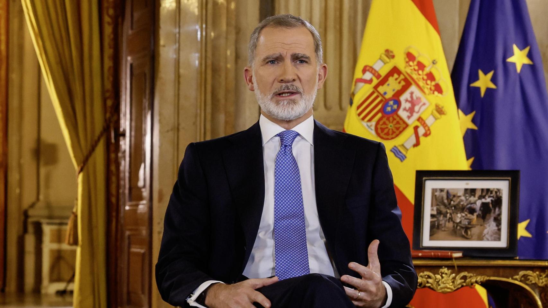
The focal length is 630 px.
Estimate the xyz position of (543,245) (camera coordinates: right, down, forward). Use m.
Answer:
(1.35, 0.46, 3.18)

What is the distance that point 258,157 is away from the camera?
1982 mm

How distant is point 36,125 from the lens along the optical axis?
744 cm

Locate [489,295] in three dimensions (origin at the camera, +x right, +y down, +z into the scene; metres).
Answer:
(1.07, 0.70, 3.14)

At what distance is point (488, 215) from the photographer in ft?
8.47

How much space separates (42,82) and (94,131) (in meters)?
2.64

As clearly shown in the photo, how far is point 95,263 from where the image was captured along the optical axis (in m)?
5.11

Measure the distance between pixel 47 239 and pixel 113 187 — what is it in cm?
226

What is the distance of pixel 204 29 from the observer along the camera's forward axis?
3.89 m

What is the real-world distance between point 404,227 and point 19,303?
437 centimetres

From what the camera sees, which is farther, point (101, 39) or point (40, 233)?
point (40, 233)

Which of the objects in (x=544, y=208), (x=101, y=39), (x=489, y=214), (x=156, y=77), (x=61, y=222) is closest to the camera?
(x=489, y=214)

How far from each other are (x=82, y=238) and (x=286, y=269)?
3.58m

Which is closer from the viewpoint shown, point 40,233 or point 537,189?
point 537,189

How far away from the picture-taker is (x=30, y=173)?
7367 mm

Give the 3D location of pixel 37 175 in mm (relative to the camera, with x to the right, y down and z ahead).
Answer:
(-2766, 249, 7391)

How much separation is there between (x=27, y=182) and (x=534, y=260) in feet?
20.5

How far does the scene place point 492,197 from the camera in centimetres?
258

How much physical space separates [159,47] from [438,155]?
6.44ft

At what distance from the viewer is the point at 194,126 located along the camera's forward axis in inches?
154

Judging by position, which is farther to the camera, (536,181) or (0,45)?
(0,45)

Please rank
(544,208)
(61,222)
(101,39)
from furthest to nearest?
(61,222) → (101,39) → (544,208)

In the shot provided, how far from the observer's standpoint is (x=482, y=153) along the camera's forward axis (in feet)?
10.9
